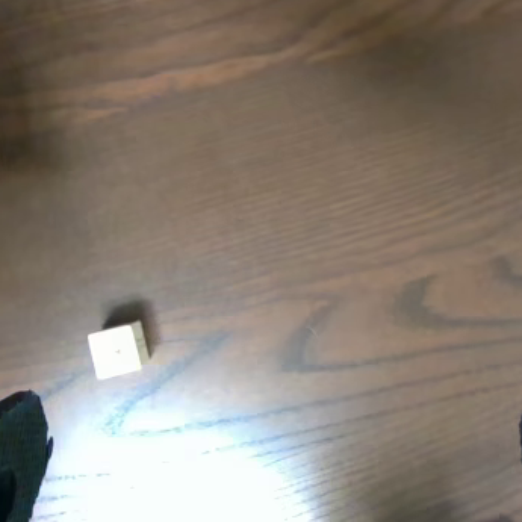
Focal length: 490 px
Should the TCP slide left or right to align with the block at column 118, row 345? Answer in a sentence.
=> Relative to the gripper, the block at column 118, row 345 is on the left.
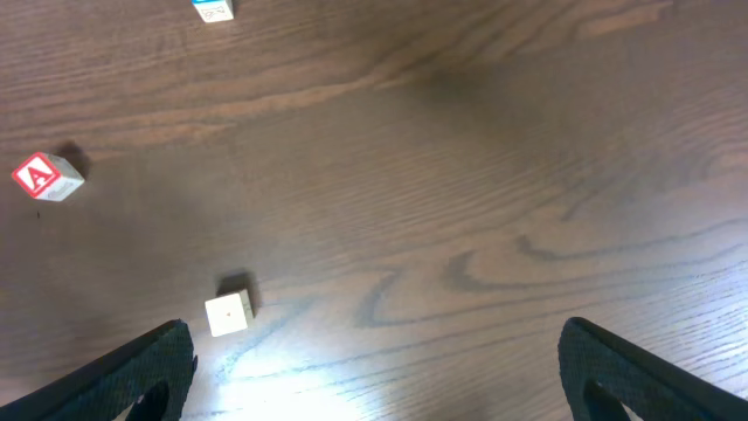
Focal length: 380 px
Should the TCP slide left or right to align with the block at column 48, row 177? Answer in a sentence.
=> Relative to the gripper, the block at column 48, row 177 is on the left.
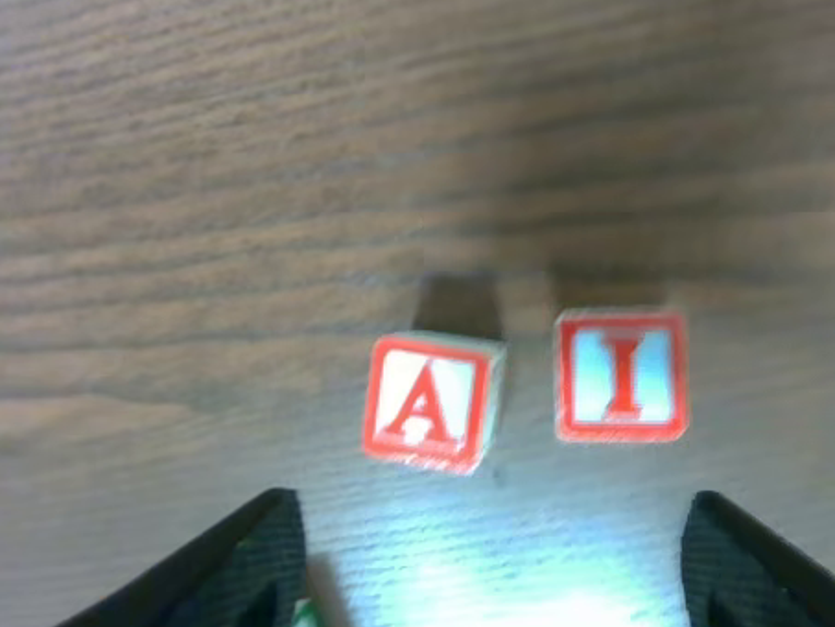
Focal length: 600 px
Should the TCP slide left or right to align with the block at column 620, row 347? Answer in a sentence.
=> Relative to the gripper, the block at column 620, row 347 is on the right.
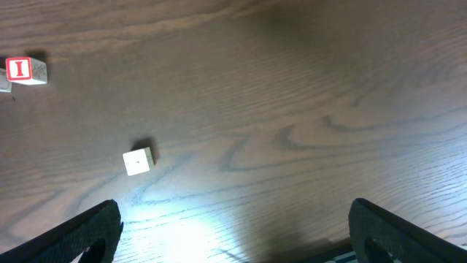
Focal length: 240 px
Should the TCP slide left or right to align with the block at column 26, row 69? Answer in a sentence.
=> Relative to the gripper, the block at column 26, row 69 is on the left.
